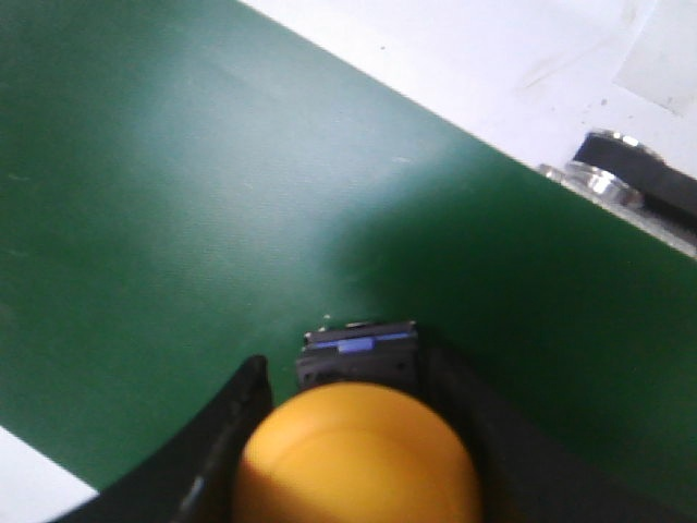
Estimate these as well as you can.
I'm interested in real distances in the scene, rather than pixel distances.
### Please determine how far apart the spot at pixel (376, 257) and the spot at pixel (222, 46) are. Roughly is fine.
3 in.

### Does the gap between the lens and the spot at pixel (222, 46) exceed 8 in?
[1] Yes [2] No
[2] No

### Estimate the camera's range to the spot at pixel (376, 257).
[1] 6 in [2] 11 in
[1] 6 in

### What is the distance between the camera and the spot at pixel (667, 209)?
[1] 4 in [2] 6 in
[2] 6 in

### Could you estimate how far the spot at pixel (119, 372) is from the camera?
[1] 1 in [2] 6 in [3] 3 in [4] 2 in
[2] 6 in

